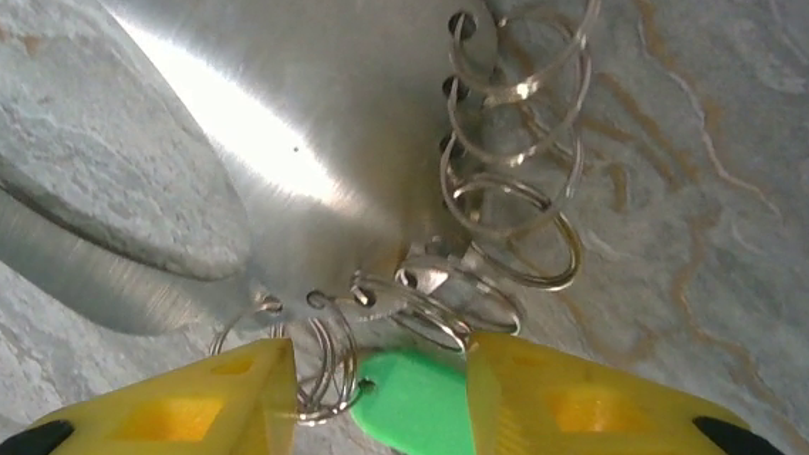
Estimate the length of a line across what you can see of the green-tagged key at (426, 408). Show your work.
Actual span: about 1.9 cm
Edges: (406, 454), (446, 367)
Span in the image = sqrt((446 - 406)^2 + (454 - 367)^2) = 96 px
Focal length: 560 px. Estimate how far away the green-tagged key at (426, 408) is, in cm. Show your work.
Distance = focal length * actual span / span in the image = 560 * 1.9 / 96 = 11.1 cm
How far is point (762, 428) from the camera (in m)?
0.096
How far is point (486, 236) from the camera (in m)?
0.097
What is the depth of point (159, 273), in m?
0.120
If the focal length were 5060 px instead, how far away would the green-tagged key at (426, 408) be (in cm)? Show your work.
Distance = focal length * actual span / span in the image = 5060 * 1.9 / 96 = 100.1 cm
